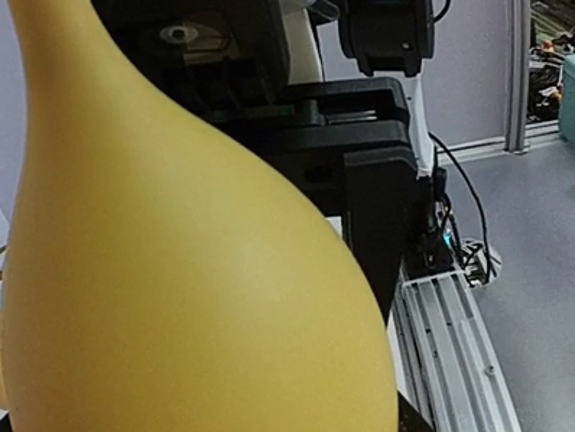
Question: distance from camera to the spot at pixel [567, 100]?
(A) 39.1 cm
(B) 83.7 cm
(C) 122.4 cm
(D) 57.2 cm
Answer: (B)

Question: Where along the depth axis is the spot at pixel [33, 0], counting from the camera?
(A) 5.4 cm
(B) 9.2 cm
Answer: (A)

Question: What depth does the camera see the bowl at [200, 334] at?
(A) 5.8 cm
(B) 9.3 cm
Answer: (A)

Question: In this picture, how far from the camera is the spot at pixel [146, 153]?
(A) 6.1 cm
(B) 11.8 cm
Answer: (A)

Question: Is the spot at pixel [84, 33] or is the spot at pixel [535, 145] the farther one from the camera?
(A) the spot at pixel [535, 145]
(B) the spot at pixel [84, 33]
Answer: (A)

Question: If you measured straight from the bowl at [200, 334] to the spot at pixel [567, 100] with a ruler, what would you get?
(A) 153.1 cm
(B) 98.4 cm
(C) 371.2 cm
(D) 238.4 cm
Answer: (B)

Question: Compute the depth of the spot at pixel [351, 334] in camera coordinates.
(A) 0.7 cm
(B) 3.2 cm
(C) 7.0 cm
(D) 1.5 cm
Answer: (C)

